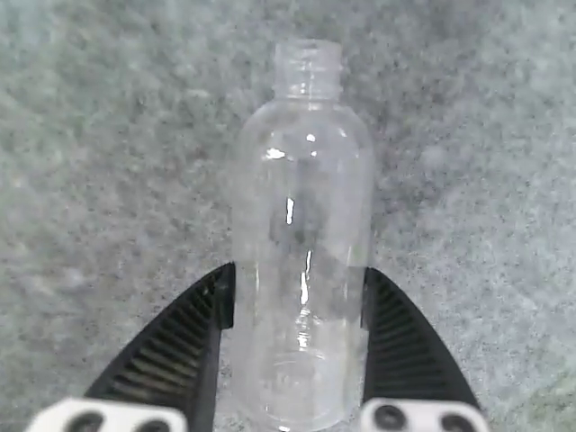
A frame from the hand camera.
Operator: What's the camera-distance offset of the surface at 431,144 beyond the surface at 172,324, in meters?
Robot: approx. 0.04 m
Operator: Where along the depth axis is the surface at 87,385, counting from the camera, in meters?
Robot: approx. 0.15 m
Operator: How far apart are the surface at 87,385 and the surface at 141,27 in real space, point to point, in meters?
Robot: approx. 0.12 m
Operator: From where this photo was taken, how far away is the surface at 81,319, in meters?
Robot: approx. 0.14 m
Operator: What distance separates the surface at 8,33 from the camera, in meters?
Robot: approx. 0.11 m
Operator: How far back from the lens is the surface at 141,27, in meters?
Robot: approx. 0.12 m
